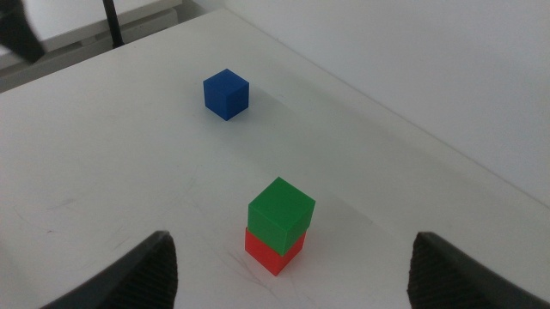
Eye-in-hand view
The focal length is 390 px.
The red cube seen at (271, 252) sits 41.7 centimetres from the camera.
The range from the camera to the green cube seen at (281, 210) is 38.1 centimetres.
The blue cube seen at (225, 93) is roughly 8.1 centimetres across.
In camera coordinates, the blue cube seen at (225, 93) has a depth of 57.3 centimetres.
